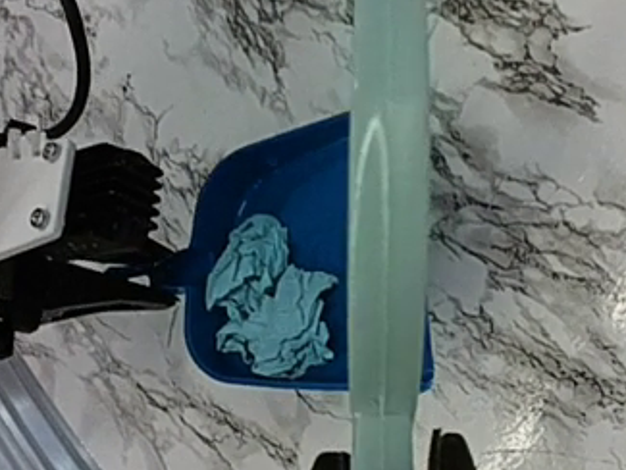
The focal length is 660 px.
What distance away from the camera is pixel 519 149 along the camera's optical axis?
0.357m

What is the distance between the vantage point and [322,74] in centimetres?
41.7

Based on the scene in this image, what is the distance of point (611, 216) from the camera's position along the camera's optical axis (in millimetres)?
331

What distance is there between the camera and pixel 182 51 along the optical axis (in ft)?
1.543

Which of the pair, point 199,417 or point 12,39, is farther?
point 12,39

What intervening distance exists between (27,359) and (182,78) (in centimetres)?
25.0

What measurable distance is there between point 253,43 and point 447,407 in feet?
0.885

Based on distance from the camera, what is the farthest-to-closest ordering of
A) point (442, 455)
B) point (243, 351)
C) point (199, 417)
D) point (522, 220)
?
1. point (199, 417)
2. point (522, 220)
3. point (243, 351)
4. point (442, 455)

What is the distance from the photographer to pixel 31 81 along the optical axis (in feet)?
1.768

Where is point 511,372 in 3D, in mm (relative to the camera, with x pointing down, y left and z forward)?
(75, -105, 341)

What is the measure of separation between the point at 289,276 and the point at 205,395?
6.56 inches

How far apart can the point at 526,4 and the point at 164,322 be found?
1.012 ft

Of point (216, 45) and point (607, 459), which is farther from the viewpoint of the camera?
point (216, 45)

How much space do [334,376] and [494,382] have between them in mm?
118

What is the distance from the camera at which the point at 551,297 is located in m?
0.338

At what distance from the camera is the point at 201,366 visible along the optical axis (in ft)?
0.949

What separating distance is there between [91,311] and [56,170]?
0.102m

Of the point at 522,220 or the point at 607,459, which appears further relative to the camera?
the point at 522,220

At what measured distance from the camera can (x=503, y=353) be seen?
34.5 cm

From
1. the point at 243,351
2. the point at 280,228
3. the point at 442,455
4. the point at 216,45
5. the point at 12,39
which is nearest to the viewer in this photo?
the point at 442,455

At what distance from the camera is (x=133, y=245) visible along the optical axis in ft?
0.724

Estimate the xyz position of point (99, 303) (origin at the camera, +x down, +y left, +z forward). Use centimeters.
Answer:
(3.2, 9.6, 29.0)

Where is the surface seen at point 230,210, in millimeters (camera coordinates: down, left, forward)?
(-12, 41, 331)
